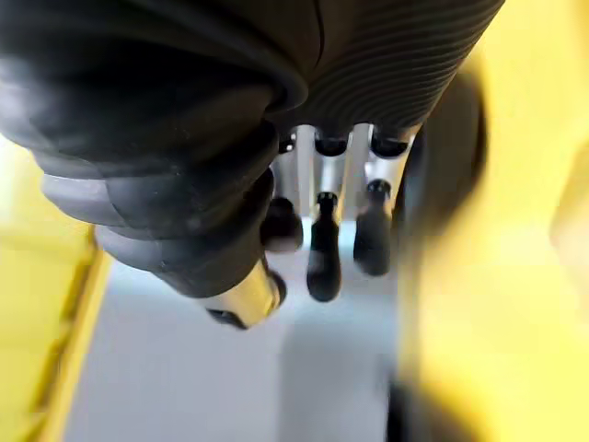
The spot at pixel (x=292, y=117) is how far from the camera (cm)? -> About 8.2 cm.
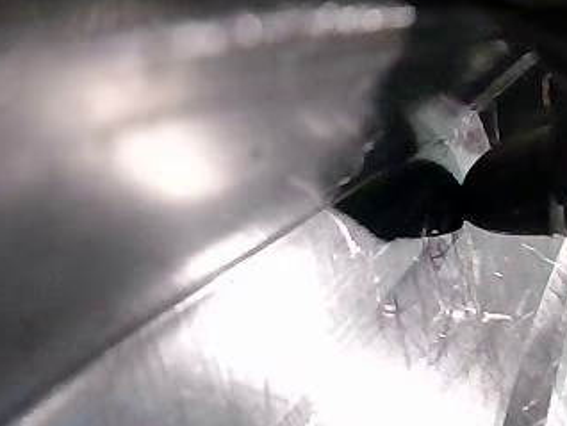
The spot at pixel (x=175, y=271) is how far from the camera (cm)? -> About 6.1 cm.
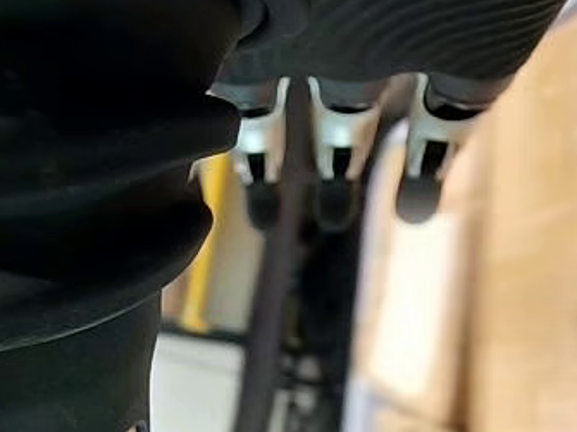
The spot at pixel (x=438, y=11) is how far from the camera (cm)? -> About 7.4 cm.
